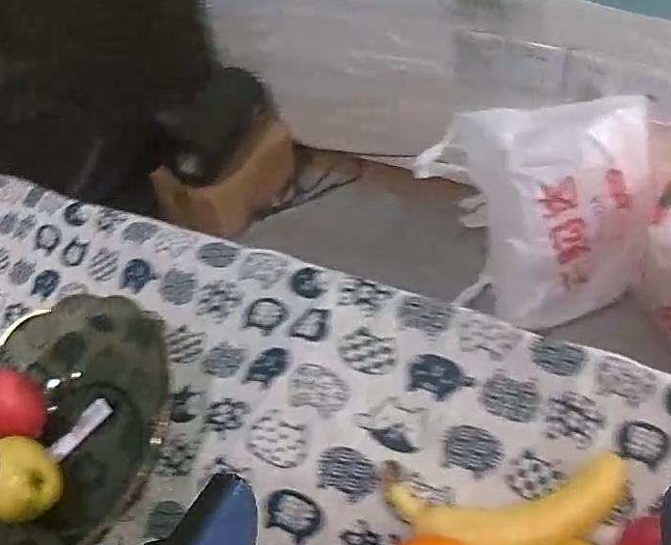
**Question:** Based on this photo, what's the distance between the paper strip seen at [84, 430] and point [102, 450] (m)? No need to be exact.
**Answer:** 0.03

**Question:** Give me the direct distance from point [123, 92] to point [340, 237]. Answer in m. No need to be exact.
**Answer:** 0.48

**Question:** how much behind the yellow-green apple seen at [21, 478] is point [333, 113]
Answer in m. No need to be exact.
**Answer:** 0.71

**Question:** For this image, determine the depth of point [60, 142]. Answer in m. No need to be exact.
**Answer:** 0.90

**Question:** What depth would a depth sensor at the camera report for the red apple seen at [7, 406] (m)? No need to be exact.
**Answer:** 0.42

